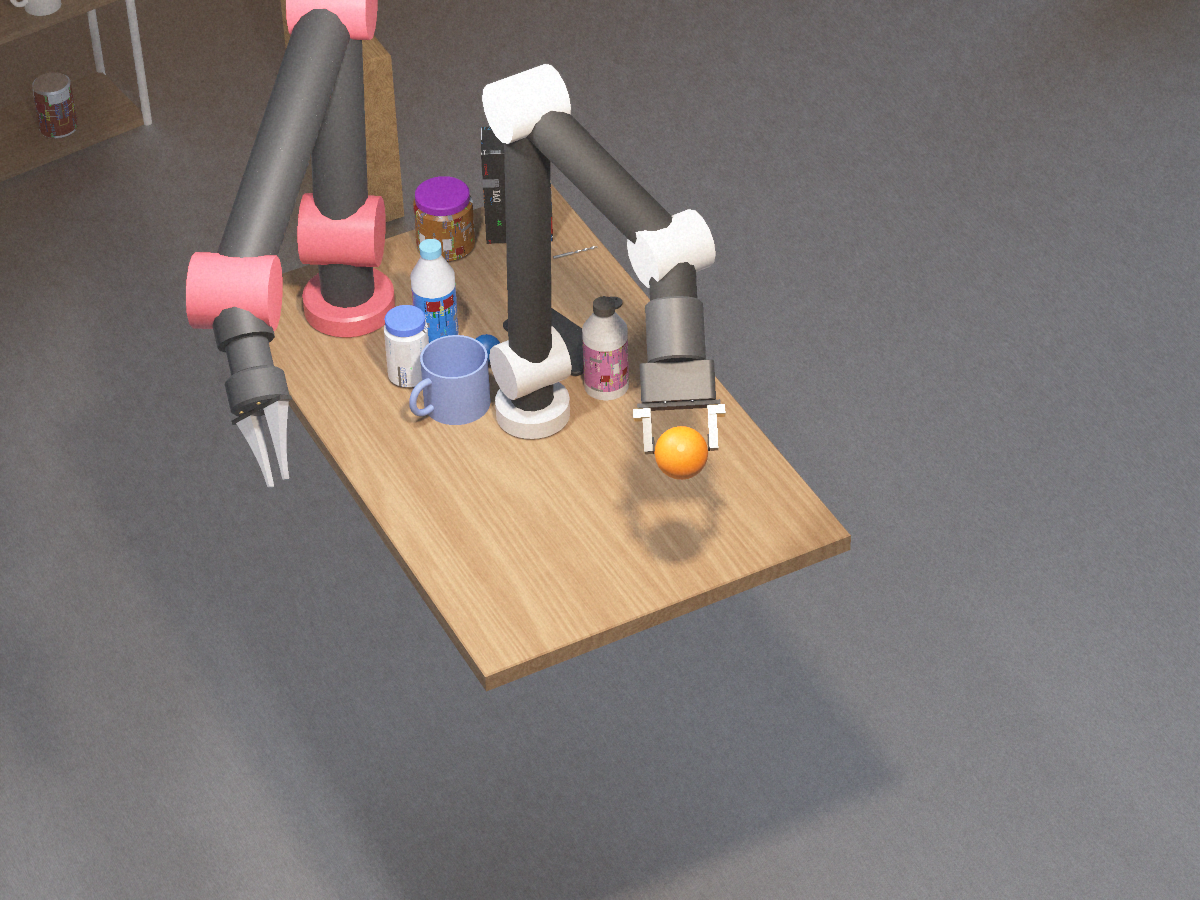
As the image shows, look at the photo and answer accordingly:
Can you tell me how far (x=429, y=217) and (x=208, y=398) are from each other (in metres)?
1.184

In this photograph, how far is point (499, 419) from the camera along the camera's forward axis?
4.377m

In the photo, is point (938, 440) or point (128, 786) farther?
point (938, 440)

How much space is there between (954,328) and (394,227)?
1.072 meters

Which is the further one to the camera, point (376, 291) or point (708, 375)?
point (376, 291)

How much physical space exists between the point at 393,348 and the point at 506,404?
0.583ft

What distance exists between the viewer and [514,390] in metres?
4.311

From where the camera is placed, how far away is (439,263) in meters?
4.424

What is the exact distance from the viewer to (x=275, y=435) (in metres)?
4.114

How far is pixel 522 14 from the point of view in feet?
21.456

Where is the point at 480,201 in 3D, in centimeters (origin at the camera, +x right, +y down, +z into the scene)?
(-22.6, -47.0, 608.0)

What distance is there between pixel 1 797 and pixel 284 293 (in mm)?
973

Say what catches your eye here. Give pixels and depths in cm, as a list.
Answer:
- bottle (605,352): 436.7 cm

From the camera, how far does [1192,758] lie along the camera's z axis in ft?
16.354

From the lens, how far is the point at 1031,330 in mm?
5759

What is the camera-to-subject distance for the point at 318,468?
18.152 ft

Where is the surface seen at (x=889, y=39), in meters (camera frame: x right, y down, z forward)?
(0.580, -0.822, 6.442)

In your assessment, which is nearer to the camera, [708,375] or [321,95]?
[708,375]
